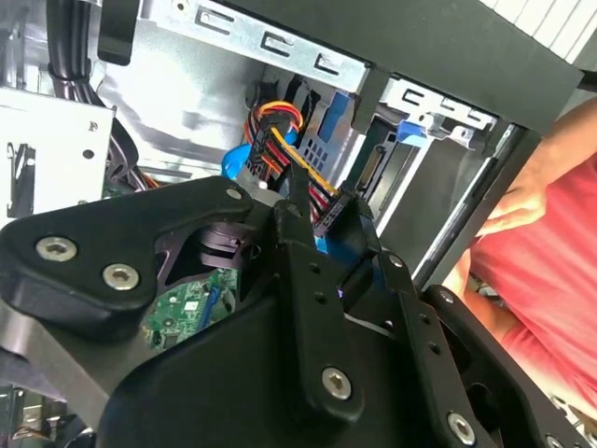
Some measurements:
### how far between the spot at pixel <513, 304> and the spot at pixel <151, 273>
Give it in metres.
0.779 m

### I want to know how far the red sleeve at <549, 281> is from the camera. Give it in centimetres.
62.8 cm

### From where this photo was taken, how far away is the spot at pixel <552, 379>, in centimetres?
65.1 cm

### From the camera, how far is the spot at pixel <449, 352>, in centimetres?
8.6 cm

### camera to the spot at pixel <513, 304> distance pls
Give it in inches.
27.4 in

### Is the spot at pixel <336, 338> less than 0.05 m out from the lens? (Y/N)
N

